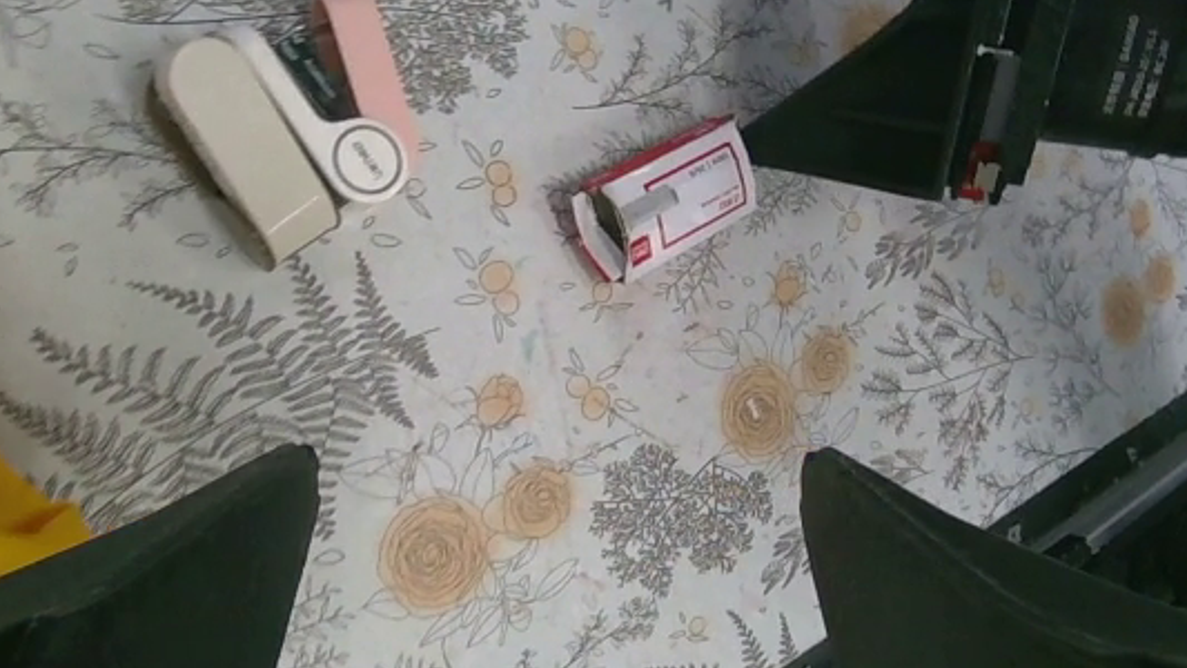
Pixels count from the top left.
The distance between the lens and the box at pixel (646, 210) is 31.4 cm.
The box at pixel (646, 210) is approximately 4.0 cm in width.
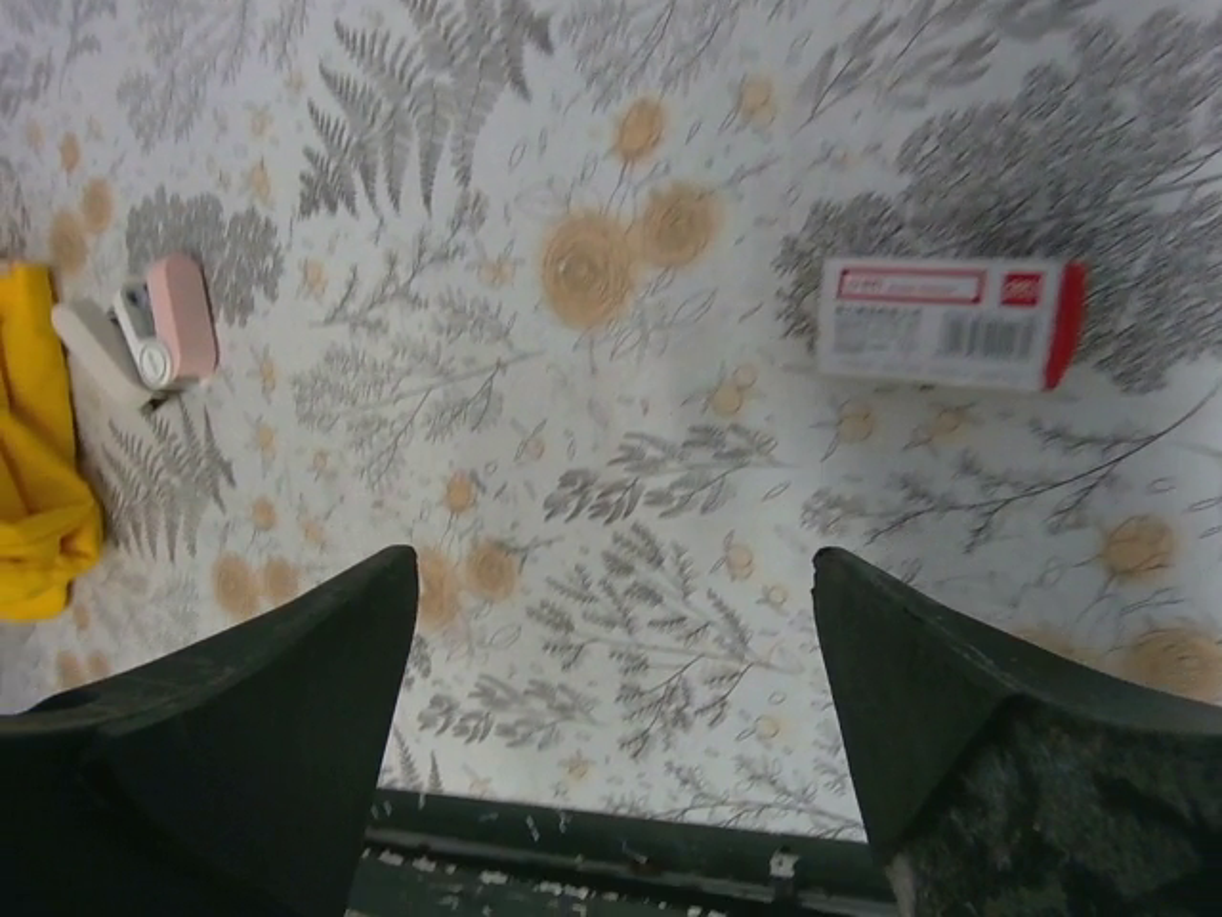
The distance between the lens and the yellow cloth at pixel (48, 507) is 45.0 cm.
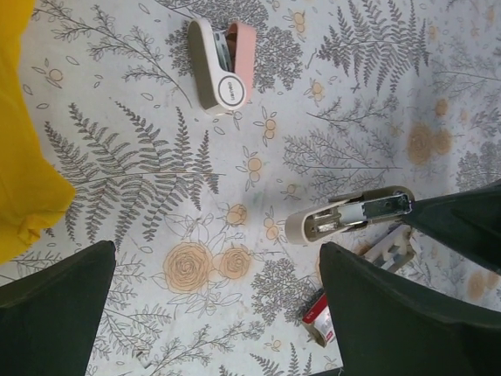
The distance between the lens and the stapler at pixel (223, 58) is 23.8 cm.
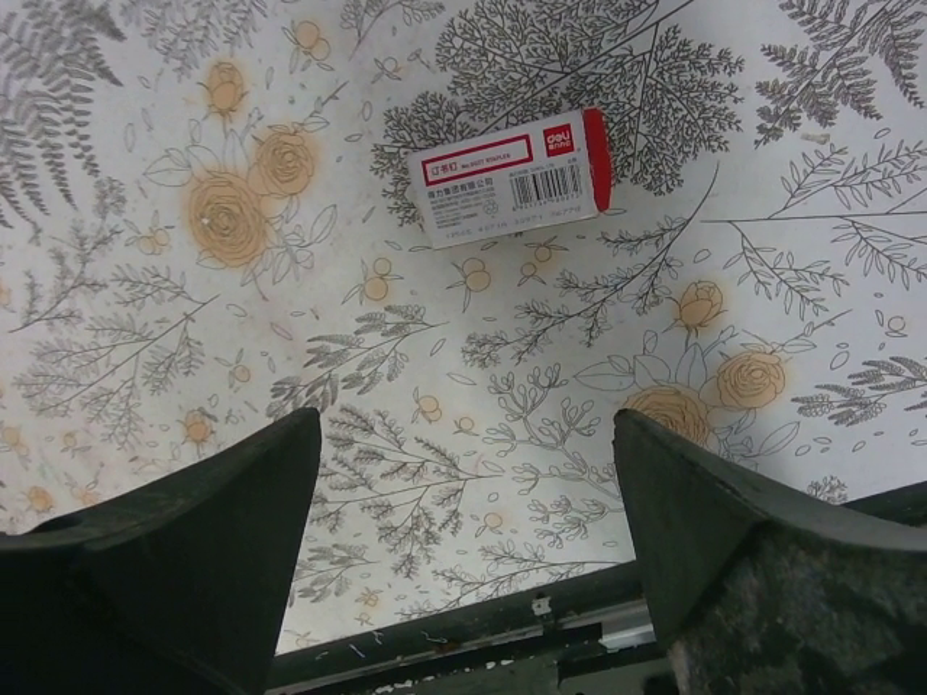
The distance between the lens and the box at pixel (536, 174) is 20.9 cm.
